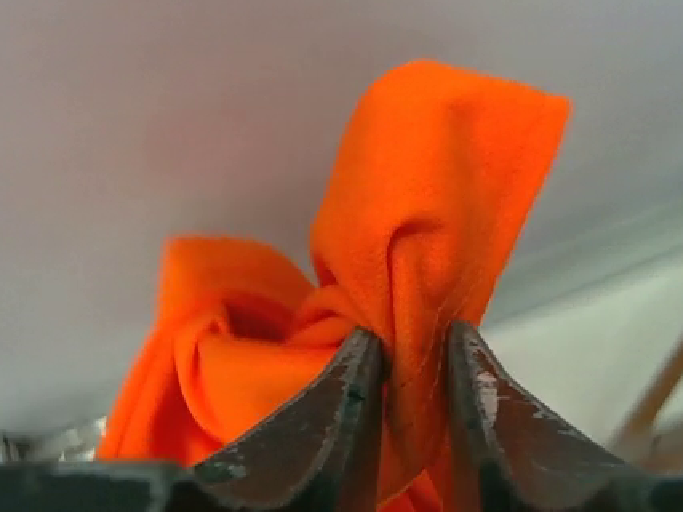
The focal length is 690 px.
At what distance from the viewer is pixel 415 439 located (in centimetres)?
13.4

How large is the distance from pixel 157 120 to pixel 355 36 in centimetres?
7.4

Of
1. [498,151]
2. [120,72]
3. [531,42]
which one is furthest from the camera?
[531,42]

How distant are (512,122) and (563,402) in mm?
359

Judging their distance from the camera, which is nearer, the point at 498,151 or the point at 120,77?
the point at 498,151

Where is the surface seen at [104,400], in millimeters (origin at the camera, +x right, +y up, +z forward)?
(-155, -96, 479)

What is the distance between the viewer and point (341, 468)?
0.078 meters

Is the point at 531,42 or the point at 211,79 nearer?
the point at 211,79

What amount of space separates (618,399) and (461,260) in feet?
1.227

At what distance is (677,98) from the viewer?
37.8cm

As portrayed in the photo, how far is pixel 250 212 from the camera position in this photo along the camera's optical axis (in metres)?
0.322

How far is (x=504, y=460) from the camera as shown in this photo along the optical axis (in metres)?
0.075

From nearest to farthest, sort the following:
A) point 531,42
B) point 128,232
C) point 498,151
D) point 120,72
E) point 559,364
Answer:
1. point 498,151
2. point 120,72
3. point 531,42
4. point 128,232
5. point 559,364

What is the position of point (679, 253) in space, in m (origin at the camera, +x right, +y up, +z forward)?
(0.265, 0.002, 0.515)

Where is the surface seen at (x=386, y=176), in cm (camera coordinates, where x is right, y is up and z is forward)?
(1.0, 1.7, 14.4)

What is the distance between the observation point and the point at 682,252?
51.5 centimetres

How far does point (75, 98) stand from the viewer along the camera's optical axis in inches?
8.67

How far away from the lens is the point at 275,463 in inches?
3.10

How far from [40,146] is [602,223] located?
420 mm

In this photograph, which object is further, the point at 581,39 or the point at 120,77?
the point at 581,39

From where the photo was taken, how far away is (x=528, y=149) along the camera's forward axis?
149 millimetres

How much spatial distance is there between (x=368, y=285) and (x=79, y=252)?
0.197 metres

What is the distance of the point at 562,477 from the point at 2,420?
44.2 cm
